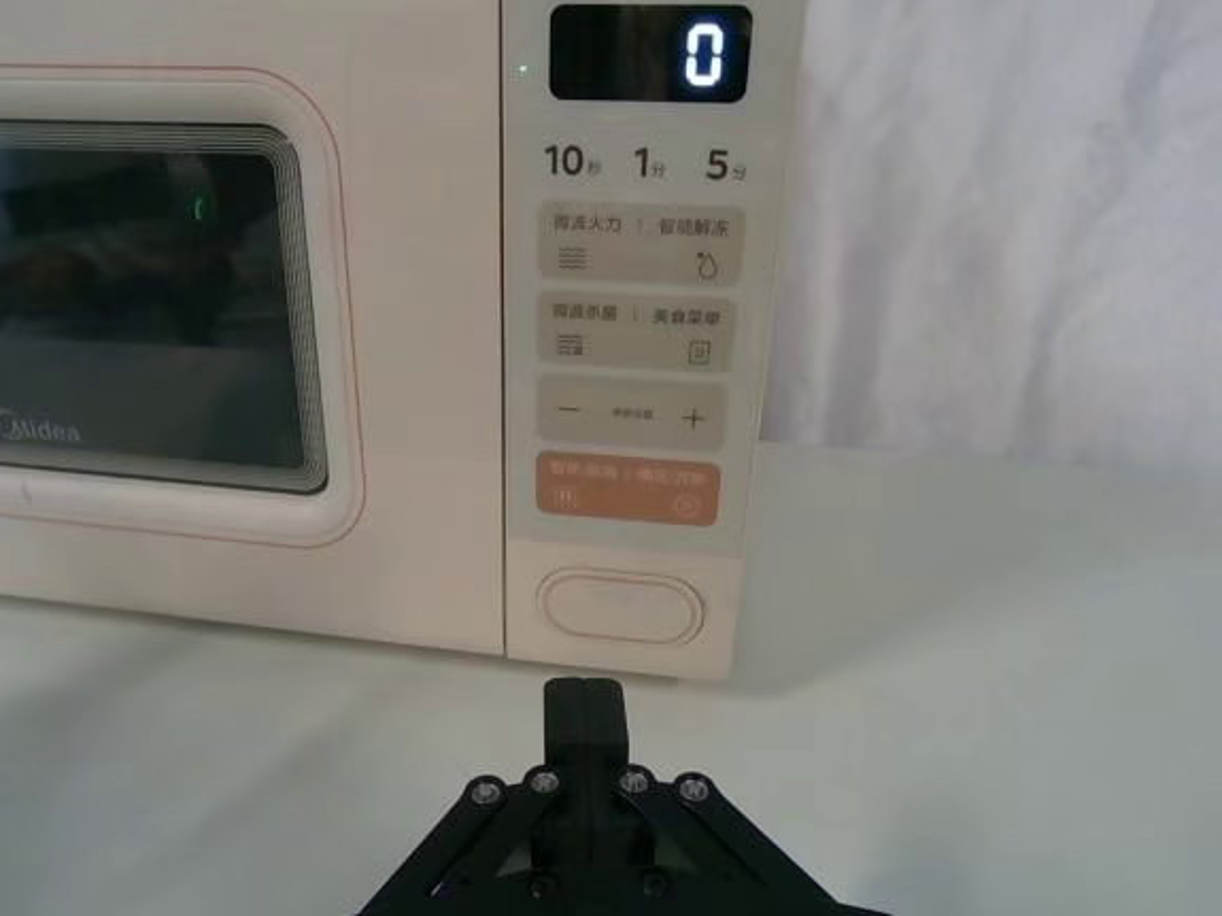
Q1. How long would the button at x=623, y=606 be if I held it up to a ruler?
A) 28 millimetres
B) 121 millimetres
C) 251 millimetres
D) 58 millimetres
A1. D) 58 millimetres

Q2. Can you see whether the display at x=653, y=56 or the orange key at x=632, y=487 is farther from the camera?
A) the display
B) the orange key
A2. B) the orange key

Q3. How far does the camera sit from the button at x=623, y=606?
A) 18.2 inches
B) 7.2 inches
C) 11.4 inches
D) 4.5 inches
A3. C) 11.4 inches

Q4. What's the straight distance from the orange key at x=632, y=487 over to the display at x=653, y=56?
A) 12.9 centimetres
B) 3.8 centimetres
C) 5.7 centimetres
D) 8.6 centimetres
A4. A) 12.9 centimetres

